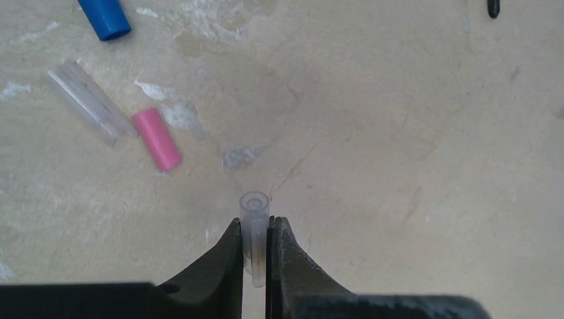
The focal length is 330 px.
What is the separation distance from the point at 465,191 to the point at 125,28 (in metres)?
0.229

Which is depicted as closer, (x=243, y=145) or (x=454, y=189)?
(x=243, y=145)

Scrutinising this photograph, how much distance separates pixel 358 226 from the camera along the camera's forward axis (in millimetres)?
210

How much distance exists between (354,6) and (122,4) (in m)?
0.117

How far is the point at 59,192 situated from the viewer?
6.27 inches

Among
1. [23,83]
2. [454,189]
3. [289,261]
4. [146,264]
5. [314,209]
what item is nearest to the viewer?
[289,261]

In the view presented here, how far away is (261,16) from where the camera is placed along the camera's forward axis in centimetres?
16.8

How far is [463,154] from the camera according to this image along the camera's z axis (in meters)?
0.220

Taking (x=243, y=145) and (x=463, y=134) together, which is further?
(x=463, y=134)

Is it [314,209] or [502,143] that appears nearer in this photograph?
[314,209]

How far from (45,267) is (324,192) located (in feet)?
0.512

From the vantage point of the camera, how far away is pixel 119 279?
6.94 inches

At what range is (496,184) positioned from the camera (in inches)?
9.21

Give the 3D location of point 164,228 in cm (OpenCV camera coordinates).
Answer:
(-6.5, 3.8, 17.7)

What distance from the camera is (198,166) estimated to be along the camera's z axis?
6.88 inches

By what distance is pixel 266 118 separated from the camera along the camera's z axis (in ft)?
0.588

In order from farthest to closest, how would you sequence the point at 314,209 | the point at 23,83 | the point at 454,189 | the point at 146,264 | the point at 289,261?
1. the point at 454,189
2. the point at 314,209
3. the point at 146,264
4. the point at 23,83
5. the point at 289,261

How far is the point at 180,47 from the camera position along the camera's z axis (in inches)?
6.33

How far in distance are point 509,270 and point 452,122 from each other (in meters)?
0.141

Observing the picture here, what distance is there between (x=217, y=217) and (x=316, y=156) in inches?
2.62

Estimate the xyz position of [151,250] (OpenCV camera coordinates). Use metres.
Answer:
(-0.072, 0.050, 0.178)

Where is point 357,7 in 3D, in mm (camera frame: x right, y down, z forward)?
(41, -83, 180)
